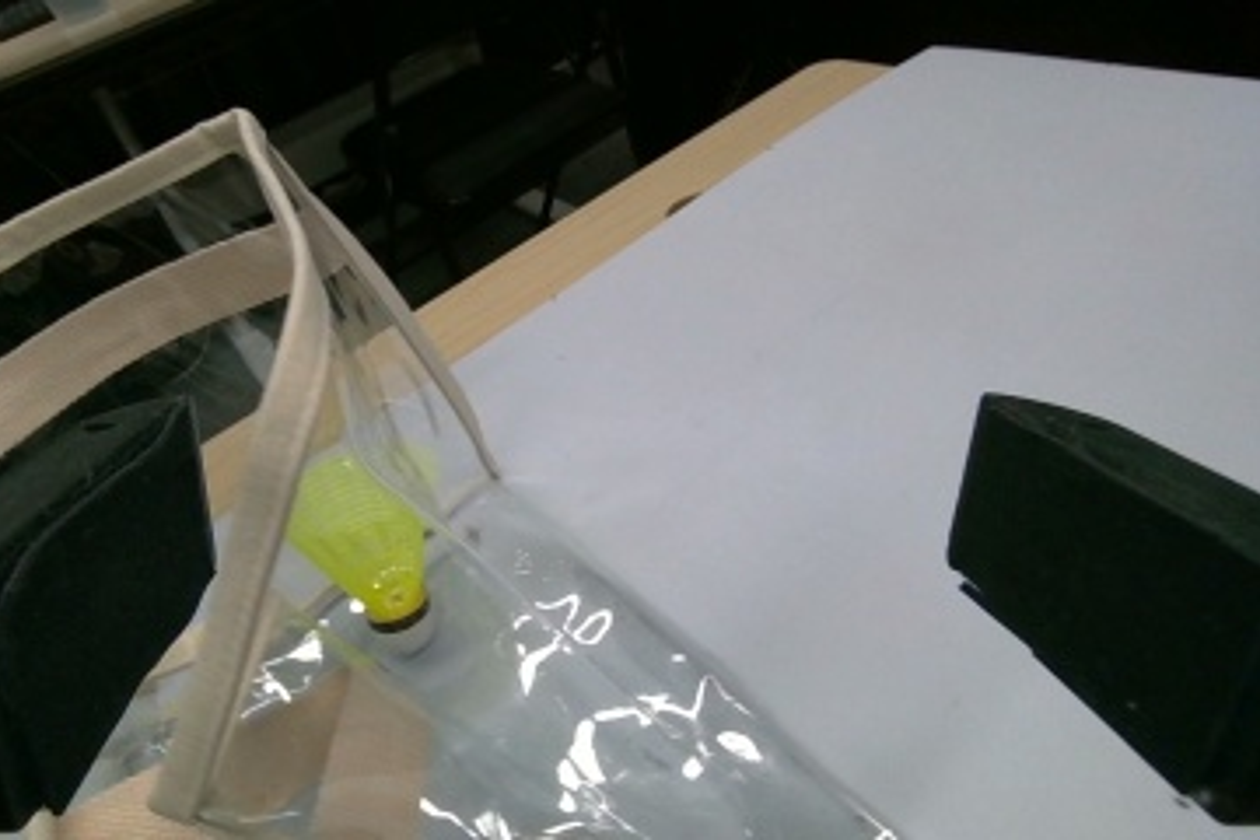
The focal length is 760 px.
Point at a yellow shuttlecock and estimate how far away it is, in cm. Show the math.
Pixel: (355, 533)
Endpoints: (331, 576), (407, 504)
Span in pixels = √((407 − 331)² + (576 − 504)²) = 105 px
True span ≈ 4.0 cm
Distance from the camera = focal length × true span / span in pixels = 760 × 4.0 / 105 = 29.0 cm
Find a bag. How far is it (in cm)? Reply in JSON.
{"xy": [418, 684], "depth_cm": 30.0}
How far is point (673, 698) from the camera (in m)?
0.28
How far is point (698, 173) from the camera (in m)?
0.58
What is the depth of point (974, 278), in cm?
39.8
